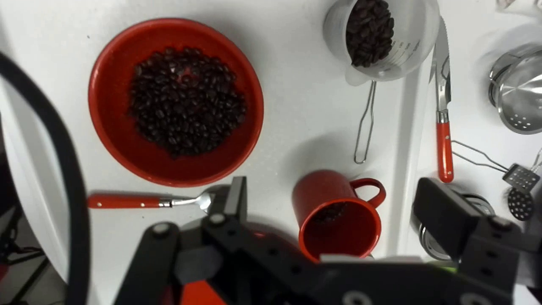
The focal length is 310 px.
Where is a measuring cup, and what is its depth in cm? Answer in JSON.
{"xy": [405, 46], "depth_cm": 34.7}
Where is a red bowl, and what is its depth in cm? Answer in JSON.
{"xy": [109, 109], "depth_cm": 31.4}
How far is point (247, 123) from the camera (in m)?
0.327
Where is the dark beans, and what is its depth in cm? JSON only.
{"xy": [188, 107], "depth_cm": 34.6}
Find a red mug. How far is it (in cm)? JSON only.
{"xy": [317, 195], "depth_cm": 35.1}
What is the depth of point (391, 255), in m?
0.440
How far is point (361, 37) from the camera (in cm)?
30.0
